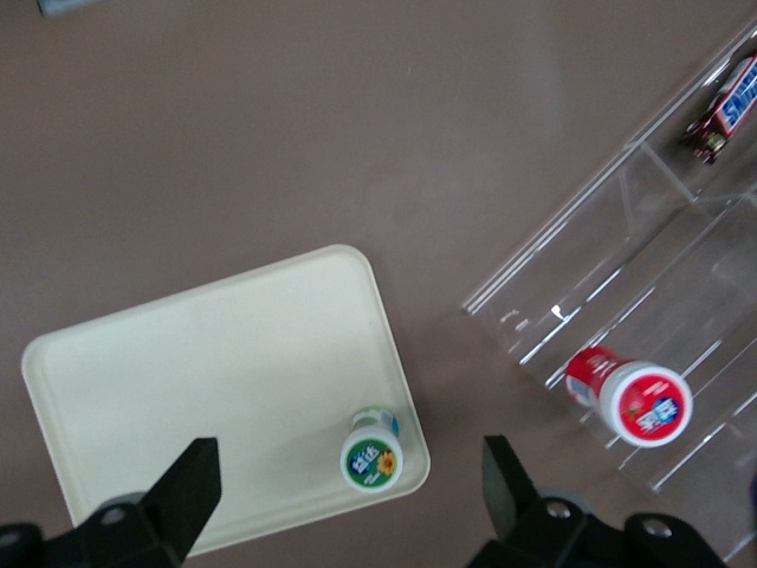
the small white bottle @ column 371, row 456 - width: 5.2 centimeters.
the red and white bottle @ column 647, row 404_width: 4.9 centimeters.
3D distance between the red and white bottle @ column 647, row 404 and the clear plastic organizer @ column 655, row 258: 22.0 centimeters.
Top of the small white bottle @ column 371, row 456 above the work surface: 8.0 centimeters.
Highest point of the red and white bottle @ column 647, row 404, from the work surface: 17.1 centimeters.
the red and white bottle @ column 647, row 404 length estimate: 9.3 centimeters.
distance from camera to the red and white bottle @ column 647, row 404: 29.8 centimeters.
